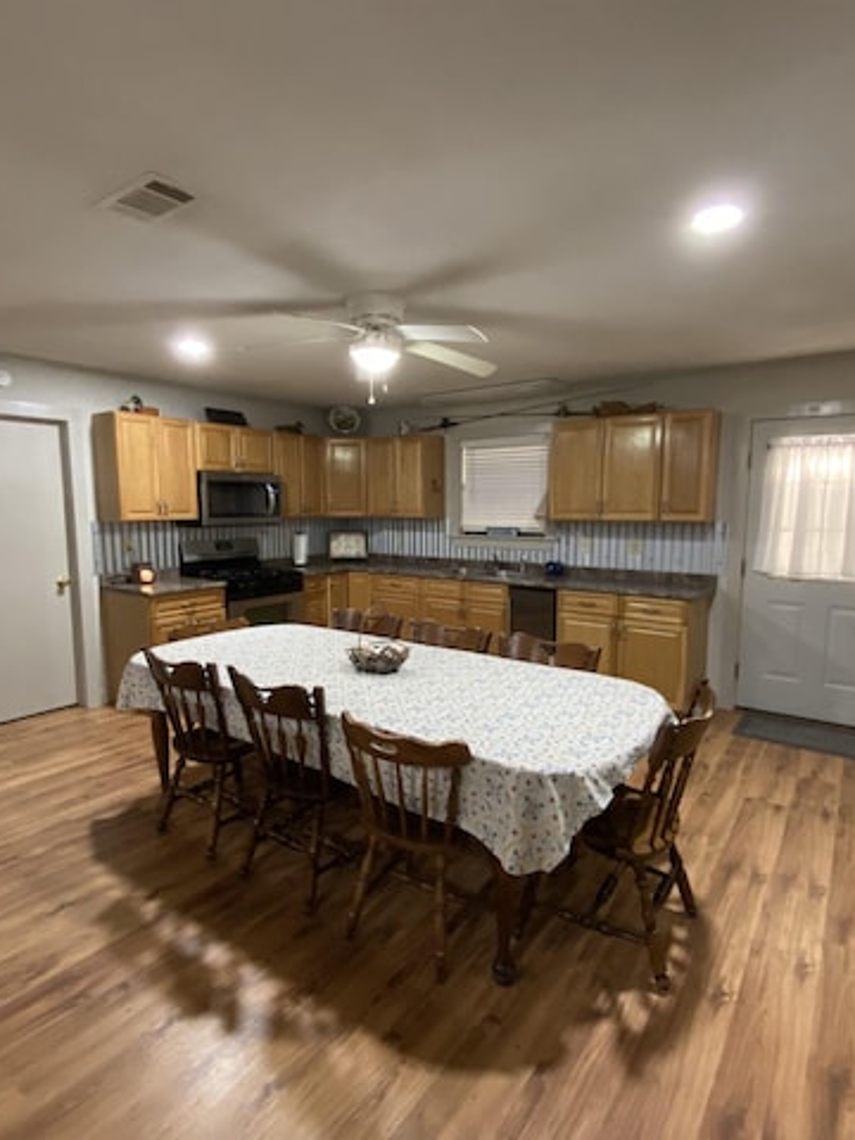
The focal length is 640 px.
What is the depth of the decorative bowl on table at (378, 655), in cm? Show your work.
Edges: (347, 655), (408, 656)
Real span: about 26.3 cm
Apparent span = sqrt((408 - 347)^2 + (656 - 655)^2) = 61 px
Depth = focal length * real span / apparent span = 640 * 26.3 / 61 = 275.9 cm
